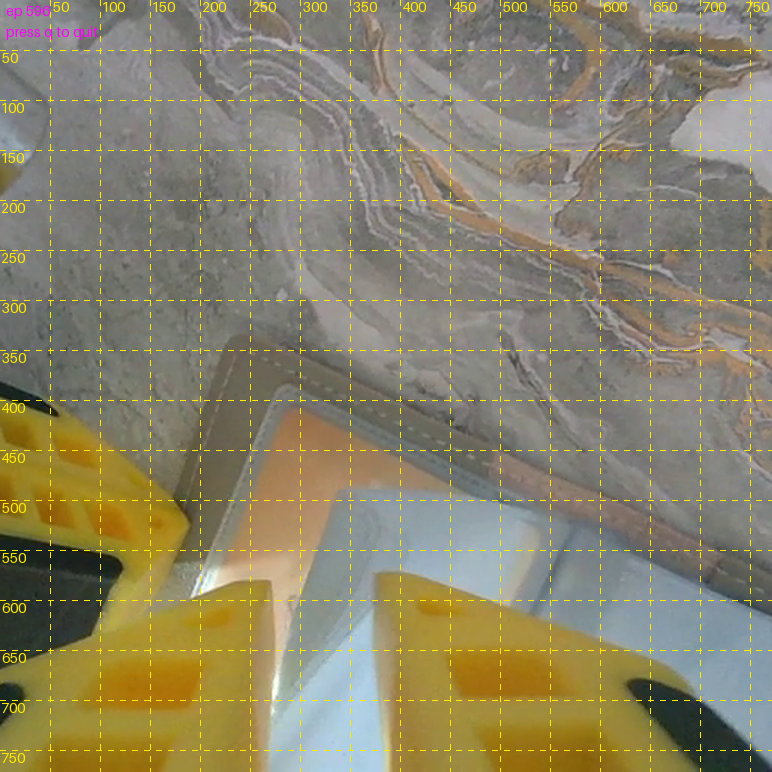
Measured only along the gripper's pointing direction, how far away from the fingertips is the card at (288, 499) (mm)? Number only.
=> 49
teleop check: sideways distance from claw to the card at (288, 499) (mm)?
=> left 7
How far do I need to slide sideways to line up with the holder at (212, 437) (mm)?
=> left 24
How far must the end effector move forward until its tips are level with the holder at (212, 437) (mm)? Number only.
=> 60
